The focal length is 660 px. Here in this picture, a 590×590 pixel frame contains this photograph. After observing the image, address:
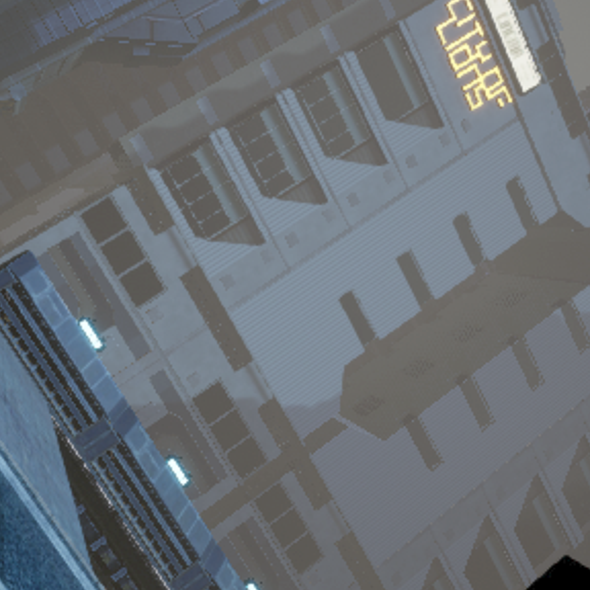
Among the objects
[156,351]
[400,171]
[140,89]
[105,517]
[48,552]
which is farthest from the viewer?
[140,89]

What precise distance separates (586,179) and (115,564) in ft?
180

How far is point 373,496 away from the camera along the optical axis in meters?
56.2

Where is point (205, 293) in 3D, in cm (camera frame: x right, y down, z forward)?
(-718, -15, 5054)

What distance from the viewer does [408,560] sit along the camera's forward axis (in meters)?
58.5

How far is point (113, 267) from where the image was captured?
44.8m

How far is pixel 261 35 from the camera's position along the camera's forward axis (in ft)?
207

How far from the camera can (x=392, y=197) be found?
53701 mm

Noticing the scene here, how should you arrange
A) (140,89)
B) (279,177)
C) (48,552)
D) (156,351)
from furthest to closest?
(140,89) > (279,177) > (156,351) > (48,552)

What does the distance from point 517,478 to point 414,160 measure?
29810 mm

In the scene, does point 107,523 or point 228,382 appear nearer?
point 107,523

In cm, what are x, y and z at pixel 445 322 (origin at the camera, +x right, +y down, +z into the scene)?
(1448, 260, 6906)

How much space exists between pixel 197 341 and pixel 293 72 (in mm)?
22587

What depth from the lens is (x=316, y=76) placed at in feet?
172

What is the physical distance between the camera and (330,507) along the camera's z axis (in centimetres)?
5471

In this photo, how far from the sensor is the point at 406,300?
55.5 meters

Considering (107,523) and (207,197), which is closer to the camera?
(107,523)

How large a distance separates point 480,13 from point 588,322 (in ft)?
95.0

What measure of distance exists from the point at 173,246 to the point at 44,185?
1719 cm

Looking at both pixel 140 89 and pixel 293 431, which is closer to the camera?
pixel 293 431

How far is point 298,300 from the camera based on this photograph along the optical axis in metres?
51.2

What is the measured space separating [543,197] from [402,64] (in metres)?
17.5

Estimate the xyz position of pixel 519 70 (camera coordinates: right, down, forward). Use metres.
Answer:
(18.06, -18.73, 57.14)
